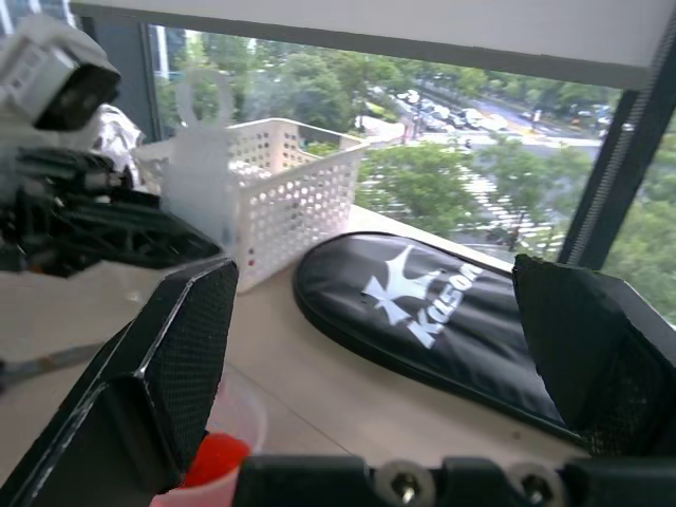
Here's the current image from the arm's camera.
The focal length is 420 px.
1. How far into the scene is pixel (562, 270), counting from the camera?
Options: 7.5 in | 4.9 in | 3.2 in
3.2 in
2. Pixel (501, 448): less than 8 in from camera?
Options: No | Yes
No
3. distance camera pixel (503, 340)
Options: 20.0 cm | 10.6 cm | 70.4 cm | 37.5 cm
37.5 cm
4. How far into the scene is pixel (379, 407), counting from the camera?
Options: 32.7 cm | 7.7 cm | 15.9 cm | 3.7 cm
32.7 cm
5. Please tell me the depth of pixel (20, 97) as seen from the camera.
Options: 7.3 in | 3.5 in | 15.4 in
7.3 in
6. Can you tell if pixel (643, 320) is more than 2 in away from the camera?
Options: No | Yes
Yes
